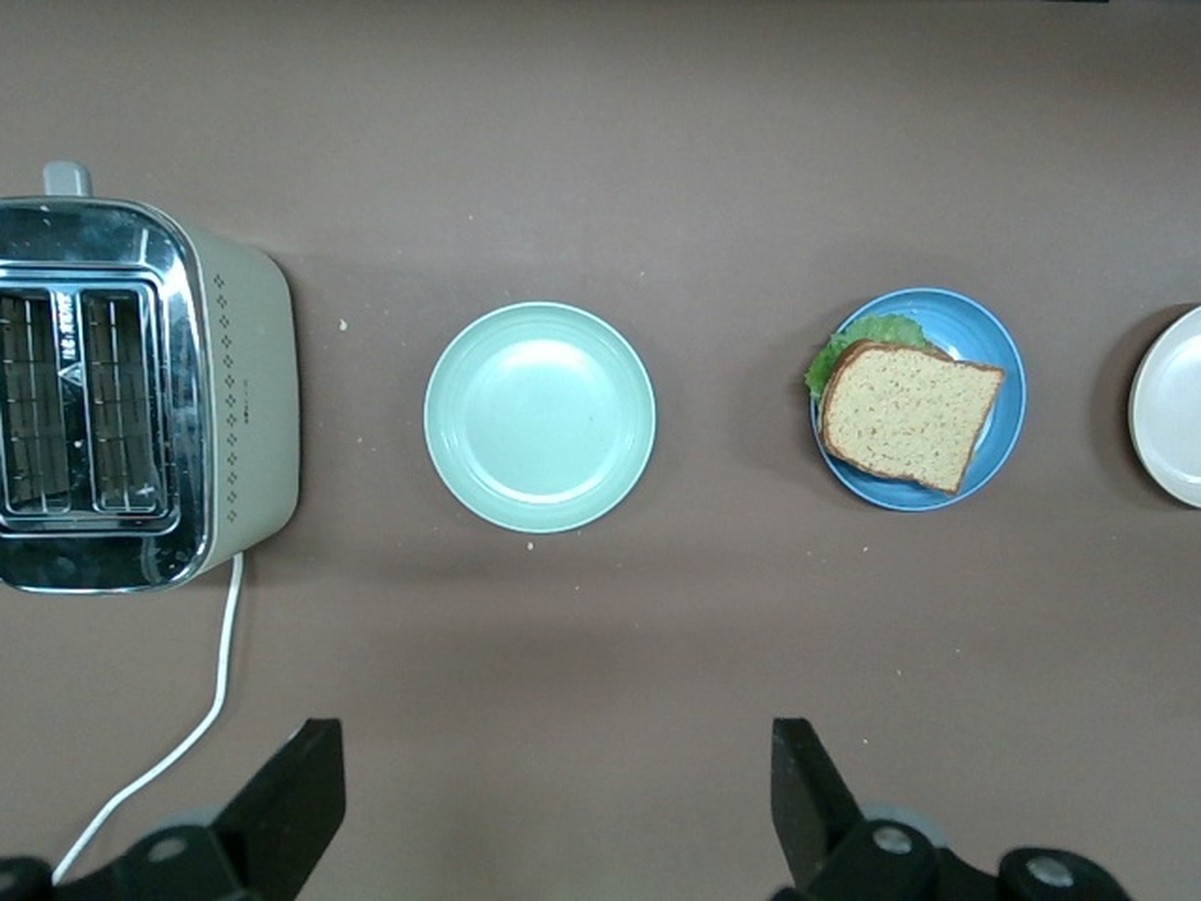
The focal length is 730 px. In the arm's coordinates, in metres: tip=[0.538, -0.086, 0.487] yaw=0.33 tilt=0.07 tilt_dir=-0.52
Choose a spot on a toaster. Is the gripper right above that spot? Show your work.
Toaster: pixel (141, 391)
Going straight down, the gripper lands at: (570, 451)
Offset right in the image ≈ -0.284 m
Offset up in the image ≈ 0.067 m
Image right, in the arm's axes = (cos(yaw), sin(yaw)) = (cos(0.33), sin(0.33)) = (0.946, 0.324)
Image up, in the arm's axes = (-sin(yaw), cos(yaw)) = (-0.324, 0.946)
Move = offset right · image right + offset up · image up = -0.284 · (0.946, 0.324) + 0.067 · (-0.324, 0.946) = (-0.290, -0.029) m
Target = tip + move = (0.538, -0.086) + (-0.290, -0.029) = (0.248, -0.115) m
Distance to move = √((-0.290)² + (-0.029)²) = 0.291 m
Lined up (within 0.02 m)? 0.291 ≥ 0.02, so no
